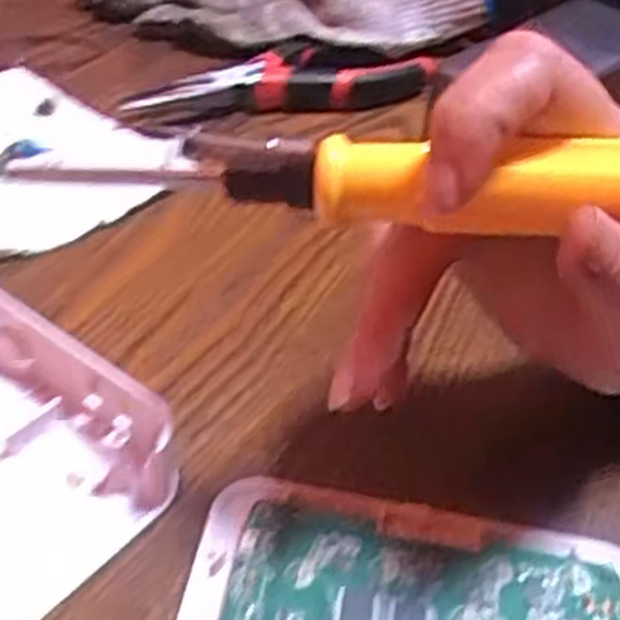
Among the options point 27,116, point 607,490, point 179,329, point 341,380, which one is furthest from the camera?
point 27,116

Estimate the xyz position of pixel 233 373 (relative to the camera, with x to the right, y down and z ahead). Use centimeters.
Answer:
(-2.5, 2.1, 30.0)

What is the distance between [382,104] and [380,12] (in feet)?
0.208

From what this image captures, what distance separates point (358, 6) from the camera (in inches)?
18.60

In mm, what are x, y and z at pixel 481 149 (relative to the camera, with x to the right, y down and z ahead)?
(35, -33, 183)

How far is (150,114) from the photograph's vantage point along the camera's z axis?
410 millimetres

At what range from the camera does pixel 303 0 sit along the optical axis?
46.9cm

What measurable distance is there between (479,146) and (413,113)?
26.7 cm

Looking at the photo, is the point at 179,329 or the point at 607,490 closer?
the point at 607,490

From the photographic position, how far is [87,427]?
271 mm

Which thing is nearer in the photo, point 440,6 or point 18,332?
point 18,332

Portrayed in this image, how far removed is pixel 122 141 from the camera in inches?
15.93

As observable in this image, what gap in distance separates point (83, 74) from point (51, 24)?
55 mm

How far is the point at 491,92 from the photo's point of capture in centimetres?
18.3

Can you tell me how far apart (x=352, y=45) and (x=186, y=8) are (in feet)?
0.297

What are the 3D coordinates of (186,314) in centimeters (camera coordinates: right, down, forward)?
(-4.3, 0.2, 32.0)

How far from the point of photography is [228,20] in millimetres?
467

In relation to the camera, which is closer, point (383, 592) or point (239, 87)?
point (383, 592)

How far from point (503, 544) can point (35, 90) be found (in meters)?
0.296

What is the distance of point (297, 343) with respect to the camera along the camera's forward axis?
0.315m

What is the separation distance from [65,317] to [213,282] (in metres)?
0.055

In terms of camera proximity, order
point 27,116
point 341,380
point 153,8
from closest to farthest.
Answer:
point 341,380 → point 27,116 → point 153,8

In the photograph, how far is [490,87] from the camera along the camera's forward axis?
0.601 feet
